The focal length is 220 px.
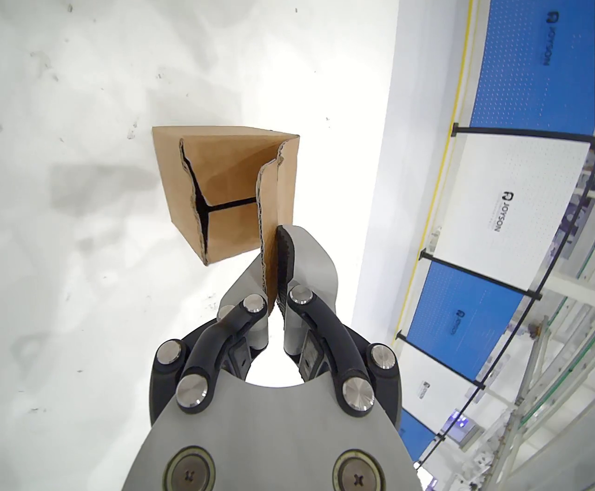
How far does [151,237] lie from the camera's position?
202mm

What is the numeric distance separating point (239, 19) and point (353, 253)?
361mm

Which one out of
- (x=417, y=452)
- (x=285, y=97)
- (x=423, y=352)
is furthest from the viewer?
(x=417, y=452)

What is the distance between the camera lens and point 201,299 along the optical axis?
255 mm

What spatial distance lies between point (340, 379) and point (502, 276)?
10.175 feet

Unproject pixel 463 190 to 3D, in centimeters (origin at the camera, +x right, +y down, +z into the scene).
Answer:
(194.4, -52.7, 224.2)

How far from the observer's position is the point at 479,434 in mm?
4363

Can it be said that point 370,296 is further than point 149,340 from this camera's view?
Yes

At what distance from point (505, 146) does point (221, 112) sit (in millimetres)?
2849

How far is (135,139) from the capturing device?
6.72 inches

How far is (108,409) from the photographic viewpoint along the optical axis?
0.756ft

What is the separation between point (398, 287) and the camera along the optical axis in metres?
2.600

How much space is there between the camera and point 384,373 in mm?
66

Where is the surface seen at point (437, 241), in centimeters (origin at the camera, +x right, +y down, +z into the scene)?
(188.9, 1.5, 261.2)

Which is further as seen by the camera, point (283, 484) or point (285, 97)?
point (285, 97)

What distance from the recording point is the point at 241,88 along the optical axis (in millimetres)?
203

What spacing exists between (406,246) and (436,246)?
2.048ft

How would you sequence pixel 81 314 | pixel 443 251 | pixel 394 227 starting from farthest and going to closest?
1. pixel 443 251
2. pixel 394 227
3. pixel 81 314

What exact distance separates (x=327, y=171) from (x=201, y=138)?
0.217 m

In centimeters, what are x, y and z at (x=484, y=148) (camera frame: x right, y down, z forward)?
(200.2, -90.9, 201.0)

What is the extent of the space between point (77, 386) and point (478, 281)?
3.219m

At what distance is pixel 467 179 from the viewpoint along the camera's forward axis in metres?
2.184

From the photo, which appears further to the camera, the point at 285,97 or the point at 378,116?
the point at 378,116
